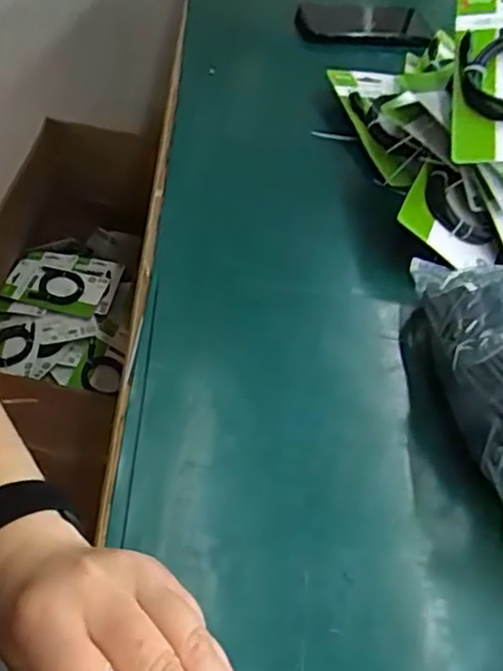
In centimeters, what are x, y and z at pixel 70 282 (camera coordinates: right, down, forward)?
(-32.4, -8.7, 106.6)

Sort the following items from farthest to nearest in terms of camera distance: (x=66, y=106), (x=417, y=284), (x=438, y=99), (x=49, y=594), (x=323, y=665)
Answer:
(x=66, y=106)
(x=438, y=99)
(x=417, y=284)
(x=323, y=665)
(x=49, y=594)

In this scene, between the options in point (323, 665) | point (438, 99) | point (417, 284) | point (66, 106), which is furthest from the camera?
point (66, 106)

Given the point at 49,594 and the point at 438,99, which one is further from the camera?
the point at 438,99

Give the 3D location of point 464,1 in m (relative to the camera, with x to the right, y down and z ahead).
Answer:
(0.178, -0.281, 0.628)

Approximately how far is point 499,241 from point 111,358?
636 millimetres

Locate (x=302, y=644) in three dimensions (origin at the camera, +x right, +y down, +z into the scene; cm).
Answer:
(3.0, 17.9, 32.9)

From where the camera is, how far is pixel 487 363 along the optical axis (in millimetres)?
435

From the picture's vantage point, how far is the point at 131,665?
0.603 feet

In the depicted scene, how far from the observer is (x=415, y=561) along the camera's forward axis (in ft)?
1.259

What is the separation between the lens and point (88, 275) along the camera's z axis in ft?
3.580

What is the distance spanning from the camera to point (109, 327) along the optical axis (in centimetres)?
105.9

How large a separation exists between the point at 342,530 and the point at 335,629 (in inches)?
2.60

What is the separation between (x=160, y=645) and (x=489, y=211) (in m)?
0.507

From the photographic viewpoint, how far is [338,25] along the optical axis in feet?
2.771

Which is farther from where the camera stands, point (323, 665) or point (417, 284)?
point (417, 284)

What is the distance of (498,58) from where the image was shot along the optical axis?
58.0 cm

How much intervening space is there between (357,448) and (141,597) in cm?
25.5

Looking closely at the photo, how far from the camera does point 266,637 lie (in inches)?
12.84

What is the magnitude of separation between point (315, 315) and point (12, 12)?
1.328m

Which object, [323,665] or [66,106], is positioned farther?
[66,106]

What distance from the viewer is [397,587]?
1.200ft

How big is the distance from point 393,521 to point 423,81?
1.510 feet
